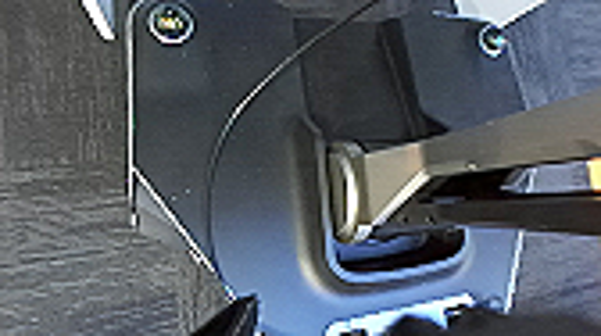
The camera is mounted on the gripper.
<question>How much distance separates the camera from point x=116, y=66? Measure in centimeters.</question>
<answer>That's 66.8 centimeters.</answer>
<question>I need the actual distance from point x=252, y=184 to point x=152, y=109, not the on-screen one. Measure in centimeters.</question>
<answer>About 15.5 centimeters.</answer>
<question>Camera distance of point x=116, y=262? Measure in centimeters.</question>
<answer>Approximately 63.6 centimeters.</answer>
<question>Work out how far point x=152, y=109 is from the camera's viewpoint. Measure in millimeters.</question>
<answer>Roughly 398 millimeters.</answer>
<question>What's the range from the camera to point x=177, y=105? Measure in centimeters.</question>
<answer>The camera is 40.7 centimeters from point x=177, y=105.</answer>
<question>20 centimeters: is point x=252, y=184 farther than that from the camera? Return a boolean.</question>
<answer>true</answer>
